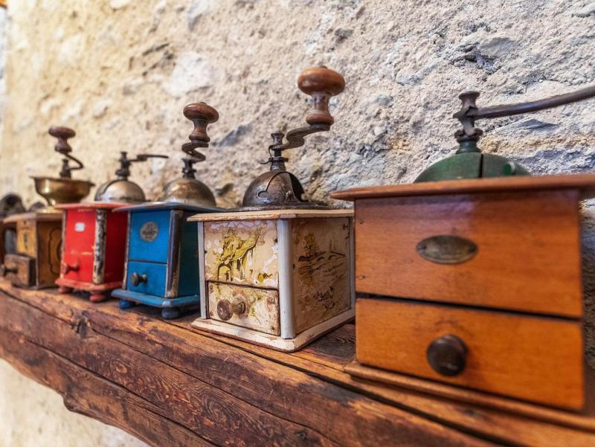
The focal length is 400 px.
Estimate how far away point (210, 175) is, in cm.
51.6
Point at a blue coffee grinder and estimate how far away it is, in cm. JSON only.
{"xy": [169, 233], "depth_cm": 36.2}
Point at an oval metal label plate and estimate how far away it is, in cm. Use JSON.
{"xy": [447, 249], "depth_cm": 22.4}
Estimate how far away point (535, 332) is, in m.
0.206
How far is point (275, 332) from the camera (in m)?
0.298
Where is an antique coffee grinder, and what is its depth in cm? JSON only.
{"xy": [279, 248], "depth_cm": 29.5}
